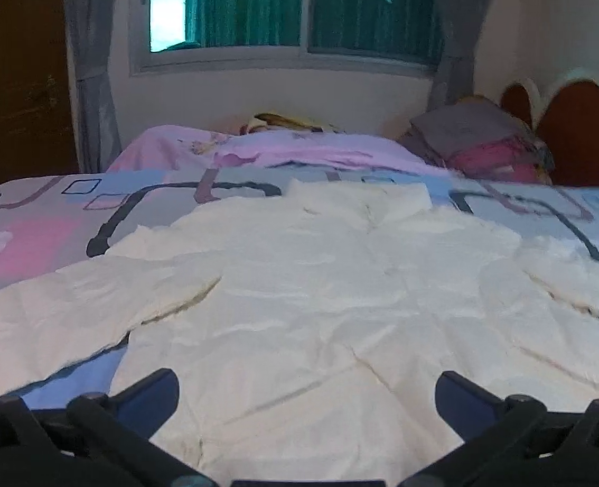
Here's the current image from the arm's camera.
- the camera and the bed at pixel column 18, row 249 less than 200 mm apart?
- No.
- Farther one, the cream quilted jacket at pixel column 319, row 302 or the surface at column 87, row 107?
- The surface at column 87, row 107.
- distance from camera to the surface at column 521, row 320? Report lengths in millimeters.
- 345 mm.
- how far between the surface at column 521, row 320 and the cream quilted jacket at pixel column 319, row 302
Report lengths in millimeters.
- 208 mm.
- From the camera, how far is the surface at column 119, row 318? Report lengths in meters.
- 0.339 m.
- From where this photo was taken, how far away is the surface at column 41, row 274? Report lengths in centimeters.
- 42.7 cm.
